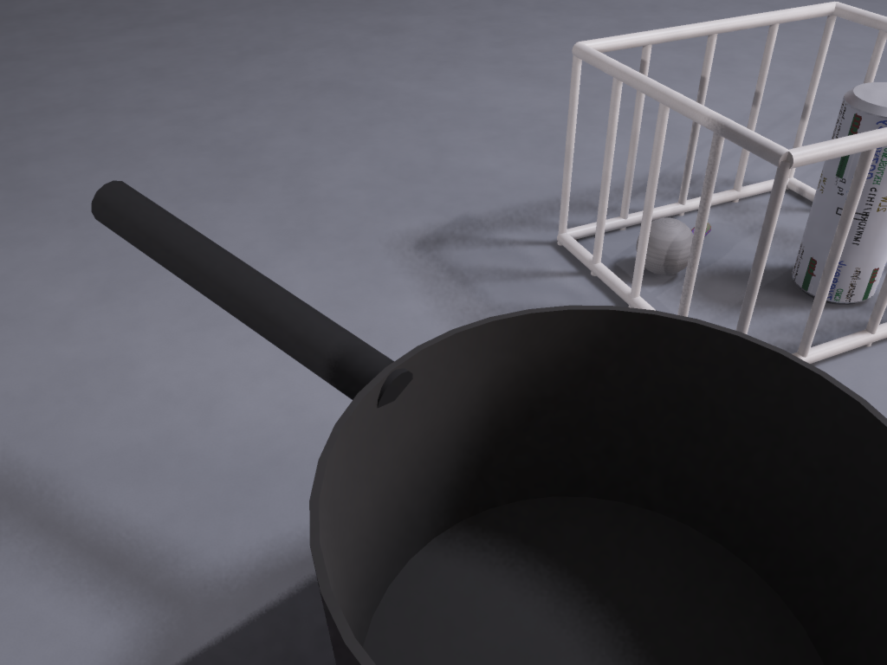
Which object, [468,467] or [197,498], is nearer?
[468,467]

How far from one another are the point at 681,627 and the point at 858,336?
246 millimetres

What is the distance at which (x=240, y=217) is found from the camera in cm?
63.8

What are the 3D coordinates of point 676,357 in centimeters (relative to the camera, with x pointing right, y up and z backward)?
(9.8, -1.0, -33.3)

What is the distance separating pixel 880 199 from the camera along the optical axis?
0.479m

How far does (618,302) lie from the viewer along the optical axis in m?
0.535

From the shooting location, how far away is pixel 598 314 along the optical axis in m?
0.331

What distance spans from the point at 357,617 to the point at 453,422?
0.088 m

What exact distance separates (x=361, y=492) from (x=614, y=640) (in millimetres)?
125

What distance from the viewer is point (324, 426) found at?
1.452 ft

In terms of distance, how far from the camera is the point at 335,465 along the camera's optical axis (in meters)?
0.272

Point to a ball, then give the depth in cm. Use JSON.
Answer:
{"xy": [668, 247], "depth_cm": 53.5}

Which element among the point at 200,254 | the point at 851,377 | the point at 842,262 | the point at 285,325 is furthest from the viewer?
the point at 842,262

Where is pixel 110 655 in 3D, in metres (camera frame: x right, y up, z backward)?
(-0.139, -0.135, -0.333)

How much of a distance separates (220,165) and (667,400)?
1.669 ft

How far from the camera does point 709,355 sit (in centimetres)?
32.5

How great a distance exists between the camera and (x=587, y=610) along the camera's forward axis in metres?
0.342

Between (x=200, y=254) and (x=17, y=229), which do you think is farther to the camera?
(x=17, y=229)
